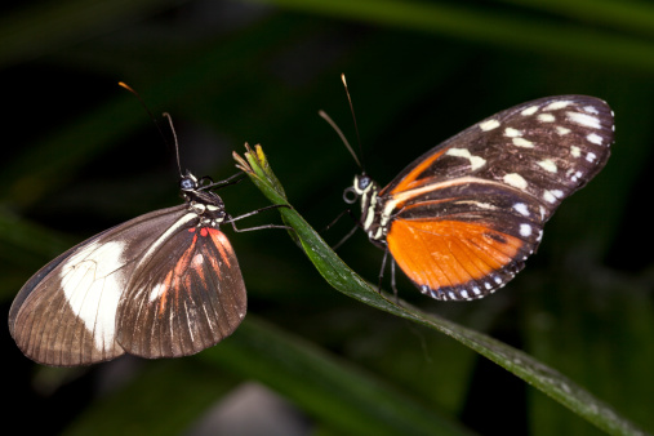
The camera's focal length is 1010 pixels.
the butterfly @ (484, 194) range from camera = 18.0 centimetres
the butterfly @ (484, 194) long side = 4.6 centimetres
